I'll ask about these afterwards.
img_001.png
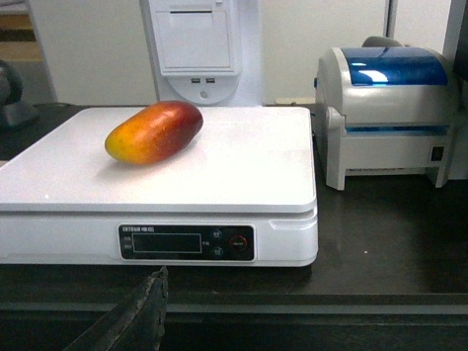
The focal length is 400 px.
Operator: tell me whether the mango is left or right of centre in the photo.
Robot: left
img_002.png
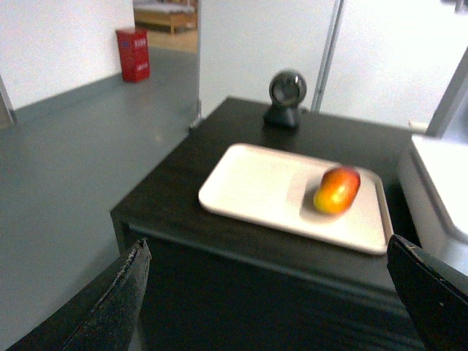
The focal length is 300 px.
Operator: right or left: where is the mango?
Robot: right
